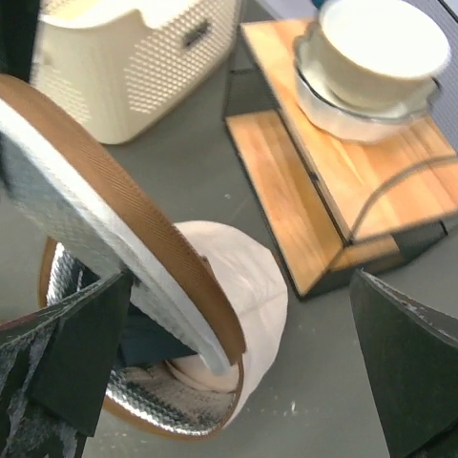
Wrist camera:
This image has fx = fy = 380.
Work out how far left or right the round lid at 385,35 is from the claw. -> 4.9 inches right
